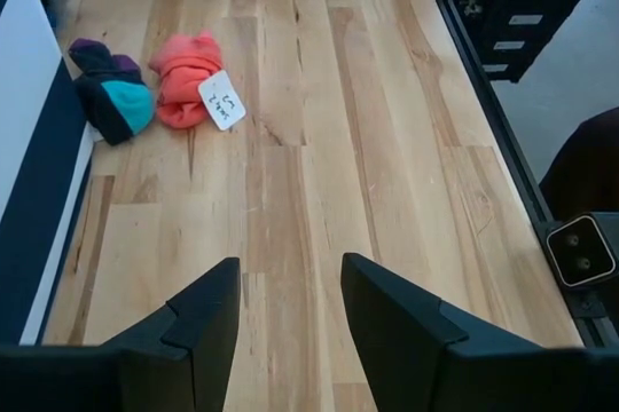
which direction should the robot hand go, and how much, to face the small white tag at (220, 98) straight on
5.0 centimetres left, 3.4 centimetres up
Please estimate how far the small white tag at (220, 98) lies ahead of the gripper tips along its pointing axis.
27.7 centimetres
